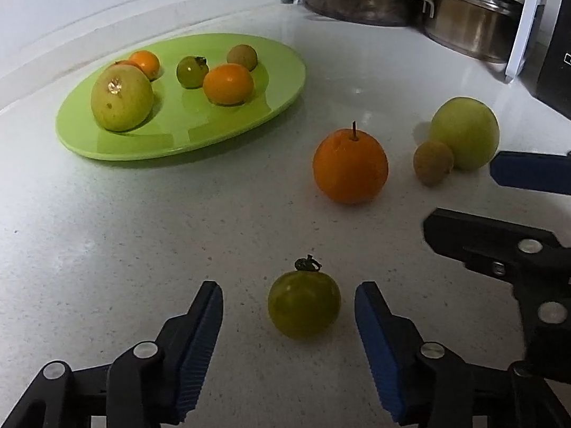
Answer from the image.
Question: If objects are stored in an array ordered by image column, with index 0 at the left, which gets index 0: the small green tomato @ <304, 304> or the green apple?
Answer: the small green tomato

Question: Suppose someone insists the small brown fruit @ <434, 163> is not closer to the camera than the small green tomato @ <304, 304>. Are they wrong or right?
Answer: right

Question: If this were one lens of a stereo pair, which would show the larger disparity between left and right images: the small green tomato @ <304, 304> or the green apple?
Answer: the small green tomato

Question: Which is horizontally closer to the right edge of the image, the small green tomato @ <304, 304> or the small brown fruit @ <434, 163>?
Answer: the small brown fruit

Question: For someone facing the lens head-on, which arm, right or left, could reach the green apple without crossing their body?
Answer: left

